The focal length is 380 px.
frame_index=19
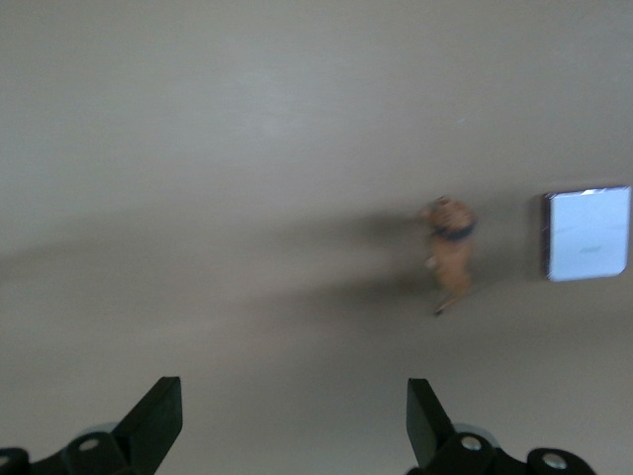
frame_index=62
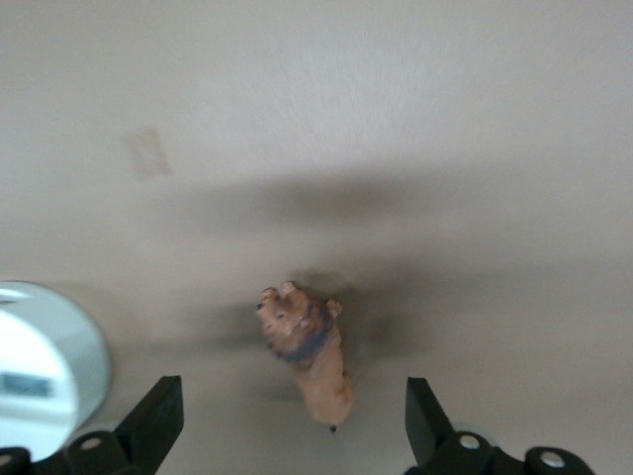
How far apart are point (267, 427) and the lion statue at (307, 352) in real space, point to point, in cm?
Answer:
12.3 cm.
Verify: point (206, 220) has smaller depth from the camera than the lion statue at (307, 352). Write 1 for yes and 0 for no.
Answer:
0
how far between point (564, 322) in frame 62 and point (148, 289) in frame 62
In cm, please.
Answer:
27.4 cm.
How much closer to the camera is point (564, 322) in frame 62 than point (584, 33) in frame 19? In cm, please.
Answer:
8.9 cm.
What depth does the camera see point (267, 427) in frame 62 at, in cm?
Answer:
27.6 cm.
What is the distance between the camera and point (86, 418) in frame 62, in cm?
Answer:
25.5 cm.
